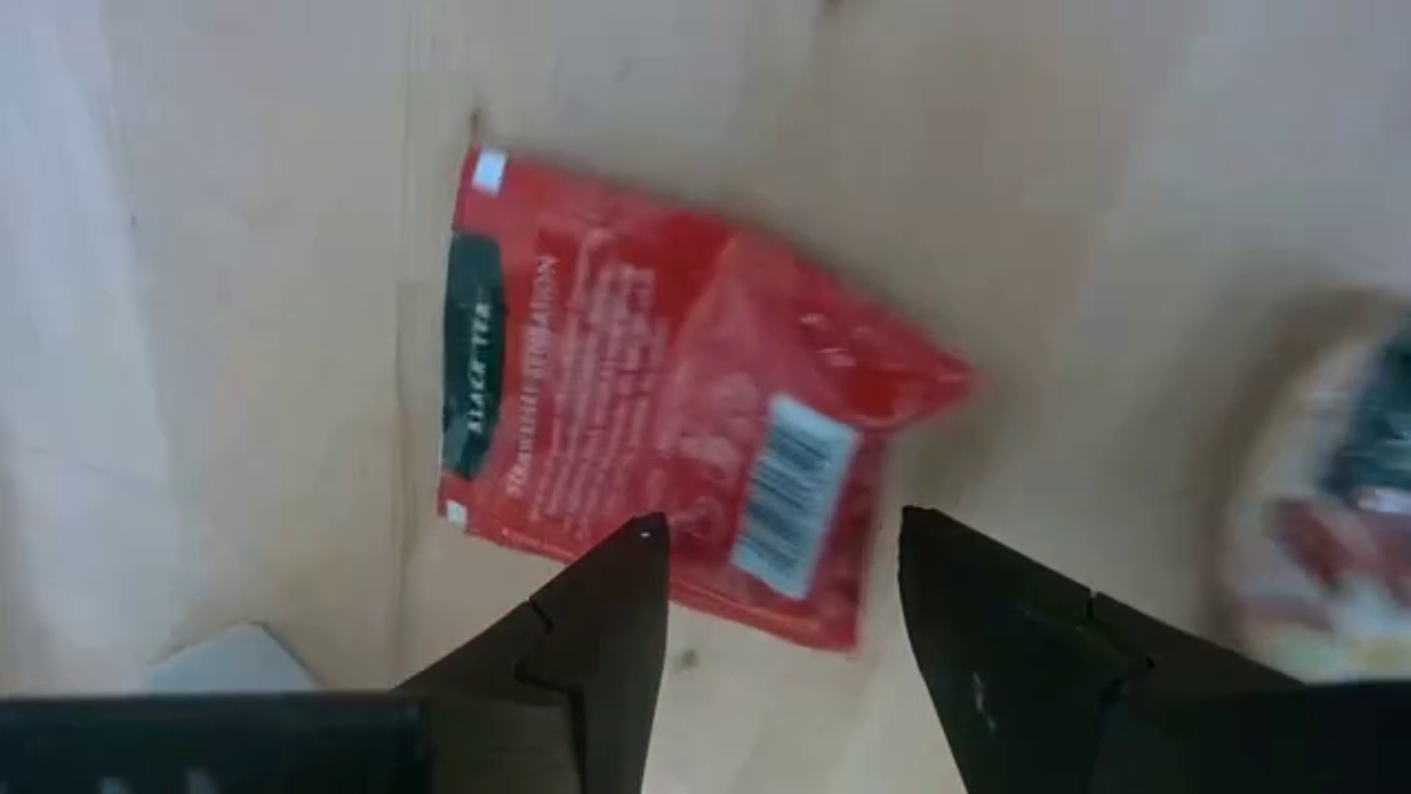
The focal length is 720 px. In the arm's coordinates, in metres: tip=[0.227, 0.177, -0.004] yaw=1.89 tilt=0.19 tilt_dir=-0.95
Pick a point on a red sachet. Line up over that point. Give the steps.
Red sachet: at (671, 431)
Spot straight below the gripper: (777, 528)
Offset right in the picture ≈ -0.017 m
Offset up in the picture ≈ 0.015 m
Picture right, in the arm's axes = (cos(yaw), sin(yaw)) = (cos(1.89), sin(1.89)) = (-0.314, 0.949)
Picture up, in the arm's axes = (-sin(yaw), cos(yaw)) = (-0.949, -0.314)
Move = offset right × picture right + offset up × picture up = -0.017 × (-0.314, 0.949) + 0.015 × (-0.949, -0.314) = (-0.009, -0.021) m
Target = tip + move = (0.227, 0.177) + (-0.009, -0.021) = (0.218, 0.156) m
Length of the move = √((-0.009)² + (-0.021)²) = 0.023 m
Lined up before the move (within 0.02 m)? 0.023 ≥ 0.02, so no
